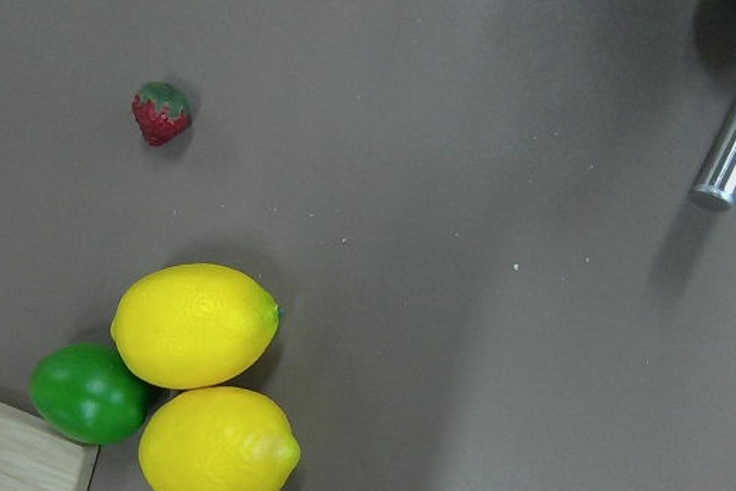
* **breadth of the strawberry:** 3.1cm
